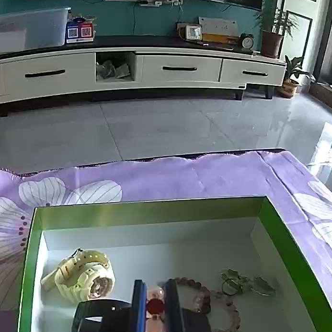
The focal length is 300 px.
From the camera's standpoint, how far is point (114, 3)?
5.755ft

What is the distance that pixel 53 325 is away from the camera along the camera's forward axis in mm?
251

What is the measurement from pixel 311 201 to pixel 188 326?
0.471 metres

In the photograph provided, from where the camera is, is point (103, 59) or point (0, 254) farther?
point (103, 59)

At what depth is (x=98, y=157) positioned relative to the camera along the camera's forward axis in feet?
4.396

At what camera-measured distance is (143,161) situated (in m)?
0.523

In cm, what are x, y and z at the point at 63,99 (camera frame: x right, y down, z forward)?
(-64.6, -44.2, 177.4)

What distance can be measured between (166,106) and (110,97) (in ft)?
1.182

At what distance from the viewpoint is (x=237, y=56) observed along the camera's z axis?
1928 mm

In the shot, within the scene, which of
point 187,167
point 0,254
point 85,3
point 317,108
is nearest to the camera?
point 0,254

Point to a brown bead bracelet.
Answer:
(201,293)

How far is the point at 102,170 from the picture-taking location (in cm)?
48.5

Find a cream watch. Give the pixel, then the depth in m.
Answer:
(81,278), 0.263 m

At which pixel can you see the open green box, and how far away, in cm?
[153, 207], 32.5 cm

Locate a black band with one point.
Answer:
(96, 309)

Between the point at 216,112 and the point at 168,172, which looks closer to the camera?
the point at 168,172

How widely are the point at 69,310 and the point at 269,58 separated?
226.2 cm

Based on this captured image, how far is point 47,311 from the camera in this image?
0.263 m

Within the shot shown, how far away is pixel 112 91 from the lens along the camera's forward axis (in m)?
1.848

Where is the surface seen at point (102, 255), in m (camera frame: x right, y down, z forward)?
(-0.068, 0.095, 0.301)

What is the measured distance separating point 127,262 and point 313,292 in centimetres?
21.3
